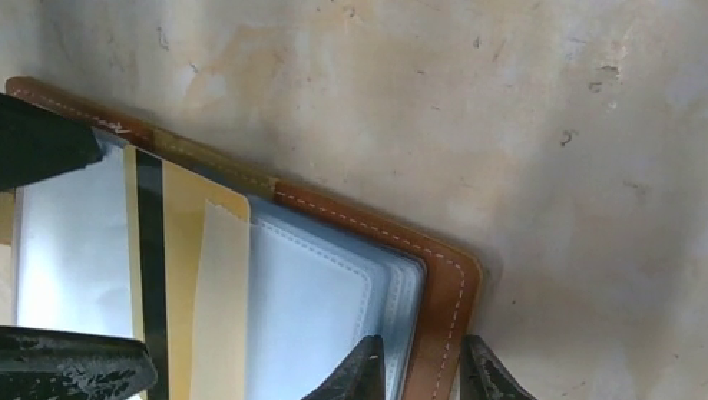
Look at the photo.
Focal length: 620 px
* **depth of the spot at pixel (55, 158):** 182 mm
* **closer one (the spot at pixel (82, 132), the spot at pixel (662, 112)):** the spot at pixel (662, 112)
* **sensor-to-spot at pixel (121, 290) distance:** 194 mm
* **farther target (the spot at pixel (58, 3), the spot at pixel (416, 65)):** the spot at pixel (58, 3)
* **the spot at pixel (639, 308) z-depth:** 124 mm
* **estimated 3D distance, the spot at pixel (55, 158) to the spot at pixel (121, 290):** 41 mm
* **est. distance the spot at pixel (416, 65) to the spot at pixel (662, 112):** 52 mm
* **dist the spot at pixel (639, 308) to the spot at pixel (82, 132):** 151 mm
